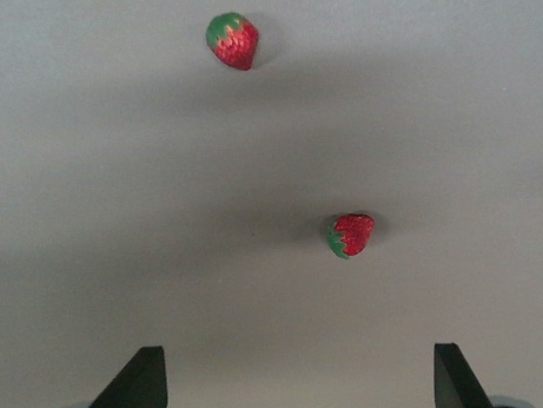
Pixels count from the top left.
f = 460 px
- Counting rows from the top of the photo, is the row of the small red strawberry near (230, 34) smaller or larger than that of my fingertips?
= smaller
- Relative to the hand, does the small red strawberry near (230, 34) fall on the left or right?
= left
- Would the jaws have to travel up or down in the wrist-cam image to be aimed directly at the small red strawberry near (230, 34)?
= up
